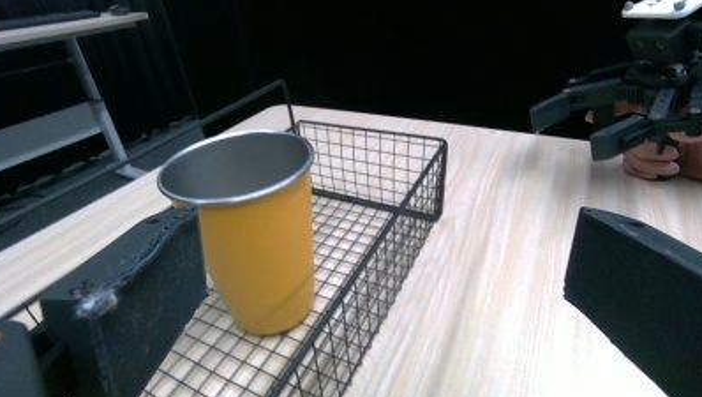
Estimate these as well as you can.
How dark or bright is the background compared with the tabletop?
Much darker

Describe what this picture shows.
A yellow cup stands in a black wire basket on a light wooden table, with dark gripper jaws in the foreground and another gripper at the upper right.

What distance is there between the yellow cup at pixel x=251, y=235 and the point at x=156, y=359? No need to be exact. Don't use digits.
thirteen centimetres

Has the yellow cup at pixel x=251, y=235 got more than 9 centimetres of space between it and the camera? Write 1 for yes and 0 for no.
1

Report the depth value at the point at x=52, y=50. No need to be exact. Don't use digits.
one hundred sixty-one centimetres

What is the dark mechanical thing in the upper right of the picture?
A robotic gripper

